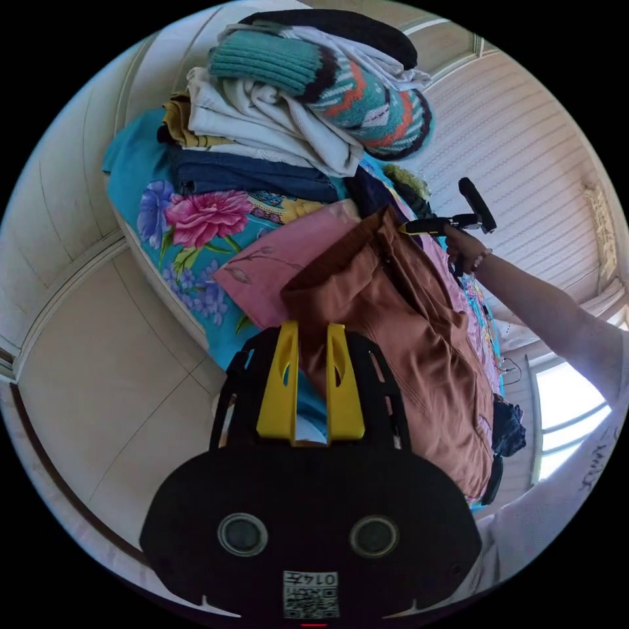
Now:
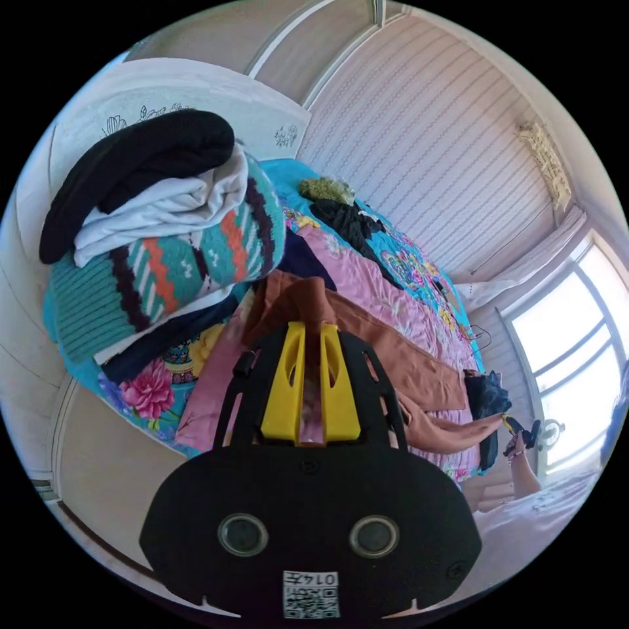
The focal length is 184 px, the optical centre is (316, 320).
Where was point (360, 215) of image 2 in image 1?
[433, 213]
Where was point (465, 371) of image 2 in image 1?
[495, 395]
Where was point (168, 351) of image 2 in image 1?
[257, 192]
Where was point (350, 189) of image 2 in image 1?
[428, 188]
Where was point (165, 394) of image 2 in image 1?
[233, 219]
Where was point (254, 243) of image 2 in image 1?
[418, 118]
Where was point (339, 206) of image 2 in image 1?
[418, 197]
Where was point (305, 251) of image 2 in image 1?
[396, 204]
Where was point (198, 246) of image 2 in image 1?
[388, 88]
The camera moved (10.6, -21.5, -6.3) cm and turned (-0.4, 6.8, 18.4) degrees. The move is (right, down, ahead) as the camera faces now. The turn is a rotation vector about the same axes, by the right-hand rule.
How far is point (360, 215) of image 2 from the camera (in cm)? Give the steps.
Same point in image 1: (433, 213)
Lens distortion: too large to triangulate
Depth by eye ≈ 109.5 cm
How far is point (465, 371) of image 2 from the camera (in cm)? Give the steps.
Same point in image 1: (495, 395)
Lens distortion: too large to triangulate
Depth by eye ≈ 87.7 cm
